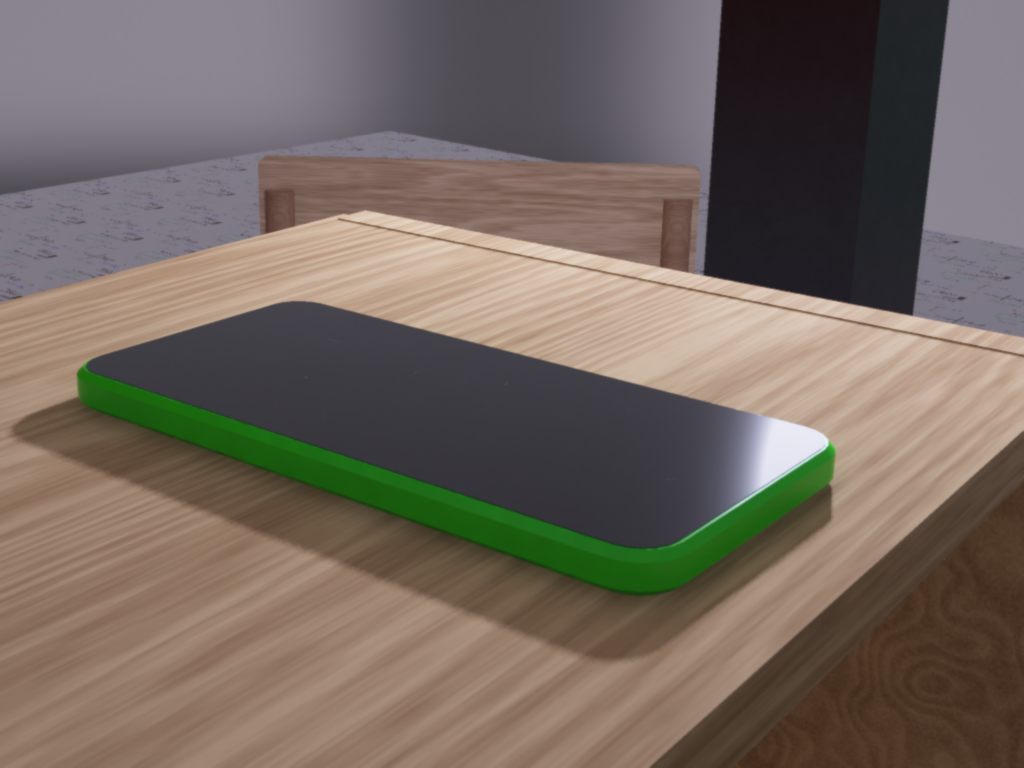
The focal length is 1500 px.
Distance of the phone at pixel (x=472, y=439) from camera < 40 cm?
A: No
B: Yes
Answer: B: Yes
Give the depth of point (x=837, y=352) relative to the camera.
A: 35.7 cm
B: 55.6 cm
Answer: A: 35.7 cm
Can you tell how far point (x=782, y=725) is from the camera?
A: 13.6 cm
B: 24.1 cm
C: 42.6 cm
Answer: C: 42.6 cm
